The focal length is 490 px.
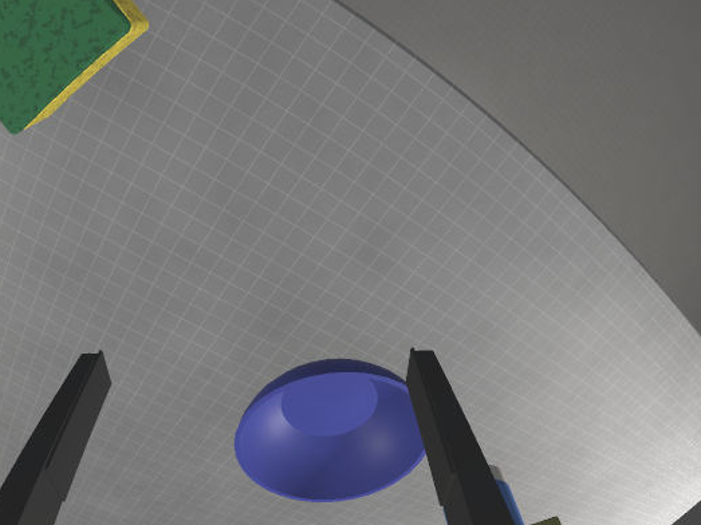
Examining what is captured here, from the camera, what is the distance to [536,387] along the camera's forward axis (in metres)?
0.320

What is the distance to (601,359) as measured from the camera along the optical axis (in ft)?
1.043

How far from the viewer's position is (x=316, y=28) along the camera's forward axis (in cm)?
19.6

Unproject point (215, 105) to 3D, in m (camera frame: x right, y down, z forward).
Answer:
(-0.059, -0.070, 0.205)

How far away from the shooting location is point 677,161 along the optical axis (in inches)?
39.28

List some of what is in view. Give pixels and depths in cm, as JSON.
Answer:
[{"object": "sponge", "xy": [20, 19], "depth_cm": 14.1}, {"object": "bowl", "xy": [330, 431], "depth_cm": 30.5}]

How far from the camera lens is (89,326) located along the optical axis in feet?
0.817

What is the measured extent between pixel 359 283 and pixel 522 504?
293 mm

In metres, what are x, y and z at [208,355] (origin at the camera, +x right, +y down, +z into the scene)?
(-0.080, 0.053, 0.269)

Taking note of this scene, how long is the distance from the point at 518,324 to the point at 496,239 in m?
0.064

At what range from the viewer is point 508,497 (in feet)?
1.084

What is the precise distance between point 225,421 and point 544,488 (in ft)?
0.951

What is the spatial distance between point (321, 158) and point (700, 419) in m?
0.449

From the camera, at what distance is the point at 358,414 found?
0.301m

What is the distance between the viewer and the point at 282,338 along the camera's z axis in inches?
10.61
